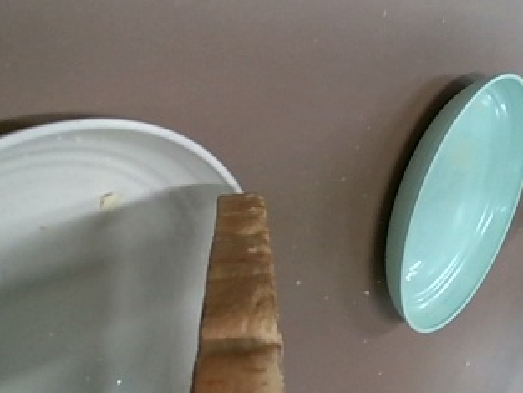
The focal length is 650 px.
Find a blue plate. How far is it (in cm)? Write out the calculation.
Position in the image: (462, 188)
Edges: (410, 324), (503, 75)
Size in pixels = √((503 − 410)² + (324 − 75)²) = 266 px
True size ≈ 19.6 cm
Depth = focal length × true size ÷ size in pixels = 650 × 19.6 ÷ 266 = 47.9 cm
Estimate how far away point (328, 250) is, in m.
0.40
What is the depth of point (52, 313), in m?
0.24
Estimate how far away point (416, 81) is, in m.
0.41
